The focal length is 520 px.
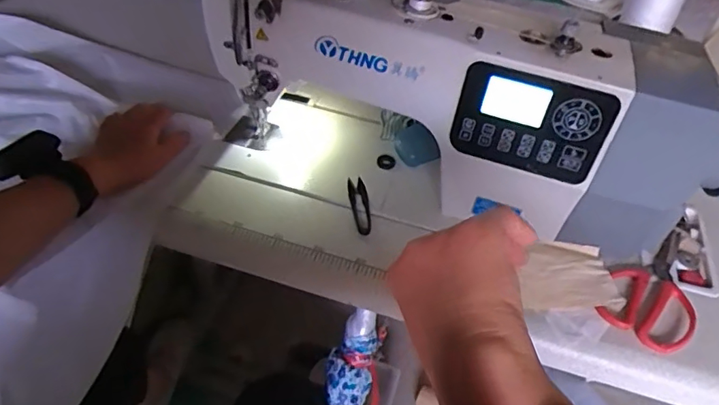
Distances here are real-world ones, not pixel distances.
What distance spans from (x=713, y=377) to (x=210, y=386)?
1040mm

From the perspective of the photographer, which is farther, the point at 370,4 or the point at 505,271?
the point at 370,4

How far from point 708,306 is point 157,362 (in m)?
0.994

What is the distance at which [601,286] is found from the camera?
0.583m

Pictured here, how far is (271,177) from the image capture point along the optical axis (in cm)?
68.1

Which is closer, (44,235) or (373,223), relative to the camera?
(44,235)

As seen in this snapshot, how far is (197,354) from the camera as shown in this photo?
1.269 metres

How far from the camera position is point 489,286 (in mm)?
275

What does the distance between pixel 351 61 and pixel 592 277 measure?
363 mm

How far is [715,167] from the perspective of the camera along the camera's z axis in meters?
0.506

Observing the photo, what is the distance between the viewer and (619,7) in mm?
893

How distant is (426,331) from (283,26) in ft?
1.325

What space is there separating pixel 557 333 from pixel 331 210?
296mm

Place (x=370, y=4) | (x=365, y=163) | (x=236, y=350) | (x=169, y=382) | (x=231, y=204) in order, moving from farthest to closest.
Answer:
(x=236, y=350), (x=169, y=382), (x=365, y=163), (x=231, y=204), (x=370, y=4)

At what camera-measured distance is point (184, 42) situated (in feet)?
3.796

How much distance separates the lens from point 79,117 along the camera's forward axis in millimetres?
734

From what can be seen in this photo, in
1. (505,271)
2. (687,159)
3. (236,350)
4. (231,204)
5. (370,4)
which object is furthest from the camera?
(236,350)

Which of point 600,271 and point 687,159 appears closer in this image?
point 687,159

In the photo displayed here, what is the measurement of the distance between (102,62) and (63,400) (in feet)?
1.754

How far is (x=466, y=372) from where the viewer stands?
0.812 ft

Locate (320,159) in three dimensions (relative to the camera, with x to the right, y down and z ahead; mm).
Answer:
(-55, -60, 727)

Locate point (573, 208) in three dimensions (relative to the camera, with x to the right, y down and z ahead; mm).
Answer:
(236, 7, 575)

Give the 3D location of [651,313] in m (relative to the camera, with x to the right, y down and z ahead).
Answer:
(0.318, 0.121, 0.567)
